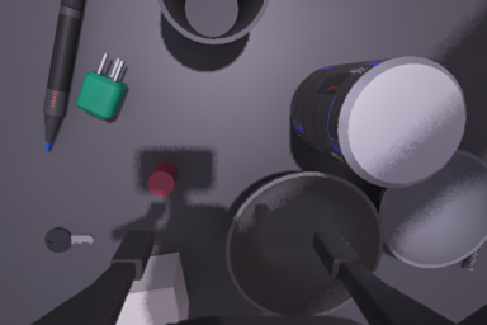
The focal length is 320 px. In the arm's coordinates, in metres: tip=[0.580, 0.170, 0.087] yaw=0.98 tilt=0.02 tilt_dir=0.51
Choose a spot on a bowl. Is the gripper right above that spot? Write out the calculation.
Bowl: at (284, 241)
Where the gripper would land: (220, 157)
Offset right in the picture ≈ 0.062 m
Offset up in the picture ≈ -0.080 m
Picture right, in the arm's axes = (cos(yaw), sin(yaw)) = (cos(0.98), sin(0.98)) = (0.557, 0.830)
Picture up, in the arm's axes = (-sin(yaw), cos(yaw)) = (-0.830, 0.557)
Move = offset right × picture right + offset up × picture up = 0.062 × (0.557, 0.830) + (-0.080) × (-0.830, 0.557) = (0.101, 0.007) m
Target = tip + move = (0.580, 0.170) + (0.101, 0.007) = (0.681, 0.177) m
Length of the move = √(0.101² + 0.007²) = 0.101 m
Lined up (within 0.02 m)? 0.101 ≥ 0.02, so no
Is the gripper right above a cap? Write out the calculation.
Cap: at (162, 179)
Where the gripper would land: (220, 157)
Offset right in the picture ≈ -0.047 m
Offset up in the picture ≈ -0.012 m
Picture right, in the arm's axes = (cos(yaw), sin(yaw)) = (cos(0.98), sin(0.98)) = (0.557, 0.830)
Picture up, in the arm's axes = (-sin(yaw), cos(yaw)) = (-0.830, 0.557)
Move = offset right × picture right + offset up × picture up = -0.047 × (0.557, 0.830) + (-0.012) × (-0.830, 0.557) = (-0.016, -0.046) m
Target = tip + move = (0.580, 0.170) + (-0.016, -0.046) = (0.564, 0.124) m
Length of the move = √((-0.016)² + (-0.046)²) = 0.049 m
Lined up (within 0.02 m)? 0.049 ≥ 0.02, so no
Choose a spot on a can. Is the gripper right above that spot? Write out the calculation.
Can: at (383, 118)
Where the gripper would land: (220, 157)
Offset right in the picture ≈ 0.083 m
Offset up in the picture ≈ 0.048 m
Picture right, in the arm's axes = (cos(yaw), sin(yaw)) = (cos(0.98), sin(0.98)) = (0.557, 0.830)
Picture up, in the arm's axes = (-sin(yaw), cos(yaw)) = (-0.830, 0.557)
Move = offset right × picture right + offset up × picture up = 0.083 × (0.557, 0.830) + 0.048 × (-0.830, 0.557) = (0.006, 0.096) m
Target = tip + move = (0.580, 0.170) + (0.006, 0.096) = (0.586, 0.266) m
Length of the move = √(0.006² + 0.096²) = 0.096 m
Lined up (within 0.02 m)? 0.096 ≥ 0.02, so no
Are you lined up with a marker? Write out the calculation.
Marker: at (62, 61)
Where the gripper would land: (220, 157)
Offset right in the picture ≈ -0.124 m
Offset up in the picture ≈ 0.077 m
Picture right, in the arm's axes = (cos(yaw), sin(yaw)) = (cos(0.98), sin(0.98)) = (0.557, 0.830)
Picture up, in the arm's axes = (-sin(yaw), cos(yaw)) = (-0.830, 0.557)
Move = offset right × picture right + offset up × picture up = -0.124 × (0.557, 0.830) + 0.077 × (-0.830, 0.557) = (-0.133, -0.060) m
Target = tip + move = (0.580, 0.170) + (-0.133, -0.060) = (0.447, 0.110) m
Length of the move = √((-0.133)² + (-0.060)²) = 0.146 m
Lined up (within 0.02 m)? 0.146 ≥ 0.02, so no
